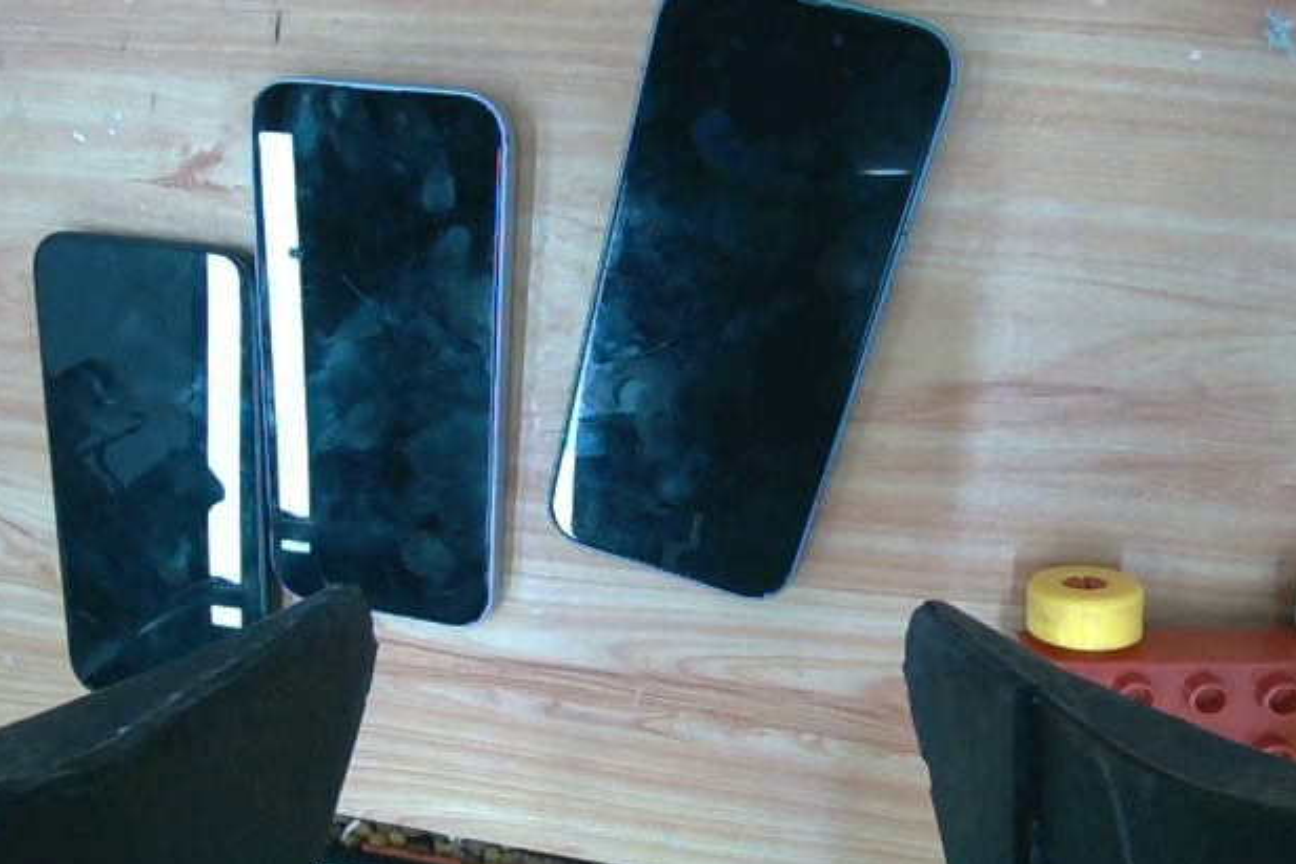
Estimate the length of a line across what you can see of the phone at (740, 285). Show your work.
Real span ≈ 7.0 cm
Opposite edges: (604, 252), (875, 319)
Span in the image = √((875 - 604)² + (319 - 252)²) = 279 px
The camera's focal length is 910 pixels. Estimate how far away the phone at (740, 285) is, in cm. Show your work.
Depth = focal length · real span / span in the image = 910 · 7.0 / 279 = 22.8 cm
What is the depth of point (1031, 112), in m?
0.210
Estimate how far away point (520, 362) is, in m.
0.248
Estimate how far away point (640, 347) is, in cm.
23.4
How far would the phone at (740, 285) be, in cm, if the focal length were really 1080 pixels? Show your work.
Depth = focal length · real span / span in the image = 1080 · 7.0 / 279 = 27.1 cm
